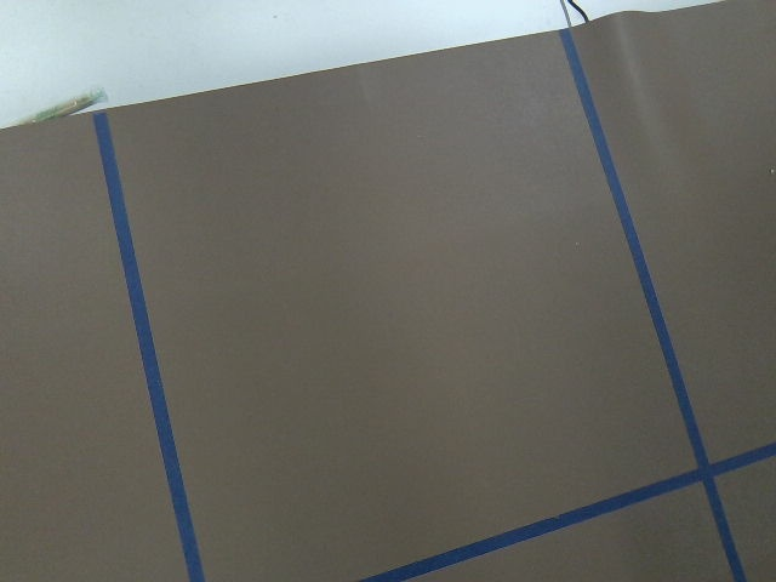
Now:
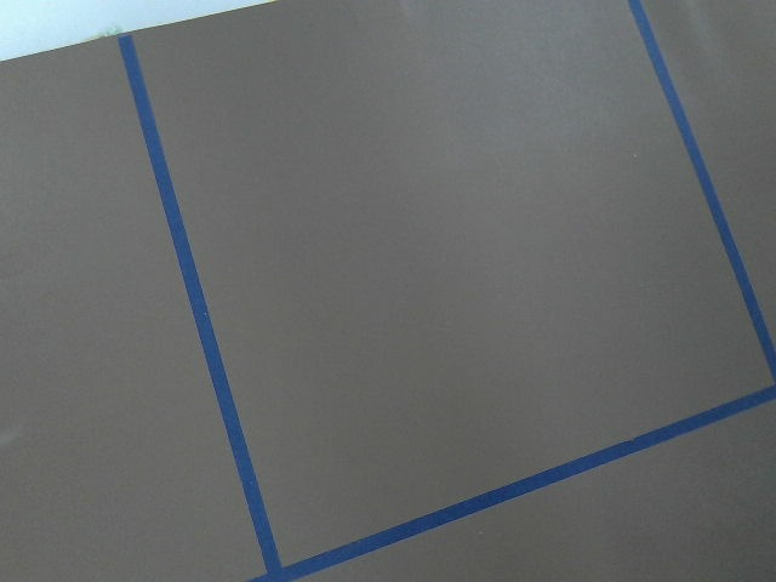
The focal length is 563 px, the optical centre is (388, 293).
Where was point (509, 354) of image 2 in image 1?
[445, 430]
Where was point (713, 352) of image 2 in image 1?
[640, 435]
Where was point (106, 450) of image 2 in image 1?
[56, 507]
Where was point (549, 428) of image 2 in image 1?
[479, 503]
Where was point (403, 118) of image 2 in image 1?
[358, 200]
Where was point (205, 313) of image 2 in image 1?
[158, 380]
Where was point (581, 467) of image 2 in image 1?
[507, 541]
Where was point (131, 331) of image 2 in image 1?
[87, 395]
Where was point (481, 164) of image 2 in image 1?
[430, 247]
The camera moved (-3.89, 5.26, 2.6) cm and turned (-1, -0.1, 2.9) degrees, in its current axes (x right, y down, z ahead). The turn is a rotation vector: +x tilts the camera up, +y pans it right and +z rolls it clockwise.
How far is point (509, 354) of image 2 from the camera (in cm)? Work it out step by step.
Match in image 1: (445, 430)
Lens distortion: small
Without the rotation = (445, 430) rotated by (1, 0.1, -2.9) degrees = (452, 417)
Shift in y = 417 - 354 = 63 px
Pixels from centre = 417 - 293 = 124 px
Depth = (focal length · move down - pixels from centre · move ahead) / shift = (563 · 5.26 - 124 · 2.6) / 63 = (2961.38 - 322.4) / 63 = 2638.98 / 63 = 41.9 cm
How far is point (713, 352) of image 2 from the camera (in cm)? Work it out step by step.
Match in image 1: (640, 435)
Lens distortion: small
Without the rotation = (640, 435) rotated by (1, 0.1, -2.9) degrees = (647, 412)
Shift in x = 647 - 713 = -66 px
Pixels from centre = 647 - 388 = 259 px
Depth = (focal length · move right - pixels from centre · move ahead) / shift = (563 · (-3.89) - 259 · 2.6) / (-66) = (-2190.07 - 673.4) / (-66) = -2863.47 / (-66) = 43.4 cm
